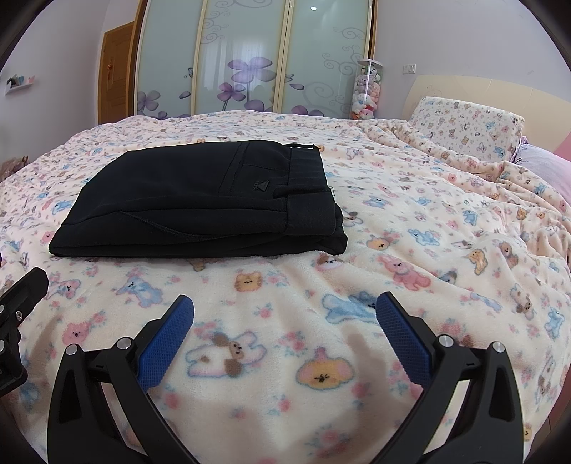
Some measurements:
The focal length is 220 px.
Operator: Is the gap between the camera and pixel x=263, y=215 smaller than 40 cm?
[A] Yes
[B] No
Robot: A
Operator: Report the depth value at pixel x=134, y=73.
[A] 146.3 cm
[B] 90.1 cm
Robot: A
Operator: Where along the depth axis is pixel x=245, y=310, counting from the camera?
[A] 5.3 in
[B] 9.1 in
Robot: A
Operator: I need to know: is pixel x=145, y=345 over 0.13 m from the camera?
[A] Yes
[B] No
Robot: B
